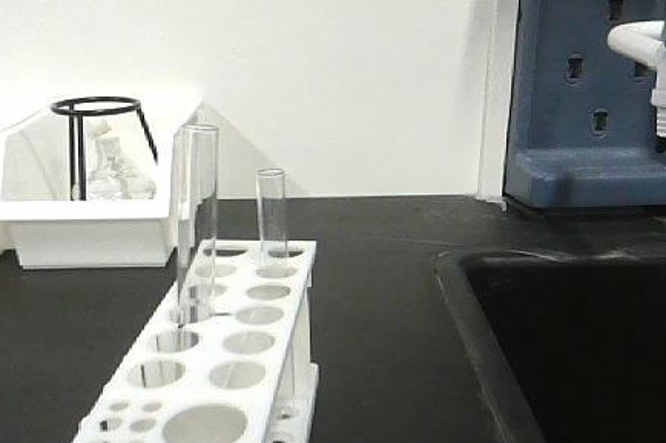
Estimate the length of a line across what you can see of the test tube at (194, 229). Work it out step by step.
Real span ≈ 9.0 cm
Edges: (194, 124), (194, 321)
Span in pixels = 321 - 124 = 197 px
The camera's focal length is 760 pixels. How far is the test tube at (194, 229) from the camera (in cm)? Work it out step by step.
Distance from the camera = focal length * real span / span in pixels = 760 * 9.0 / 197 = 34.7 cm
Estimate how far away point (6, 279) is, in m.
0.655
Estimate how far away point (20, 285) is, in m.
0.644
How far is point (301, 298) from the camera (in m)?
0.381
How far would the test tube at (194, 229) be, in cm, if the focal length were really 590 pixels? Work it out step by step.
Distance from the camera = focal length * real span / span in pixels = 590 * 9.0 / 197 = 27.0 cm
